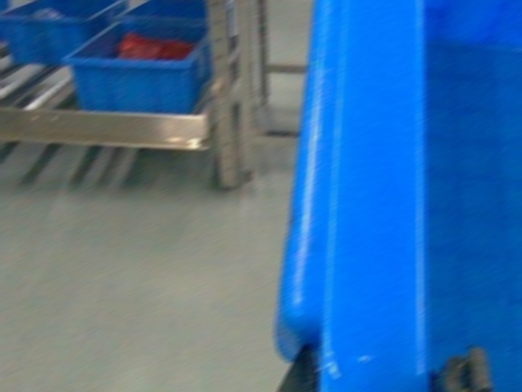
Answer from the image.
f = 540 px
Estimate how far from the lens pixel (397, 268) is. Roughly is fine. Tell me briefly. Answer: Pixel (397, 268) sits about 8 centimetres away.
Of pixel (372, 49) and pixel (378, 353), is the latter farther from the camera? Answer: No
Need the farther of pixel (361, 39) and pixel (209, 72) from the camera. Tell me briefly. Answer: The more distant is pixel (209, 72).
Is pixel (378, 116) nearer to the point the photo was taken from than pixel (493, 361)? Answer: Yes
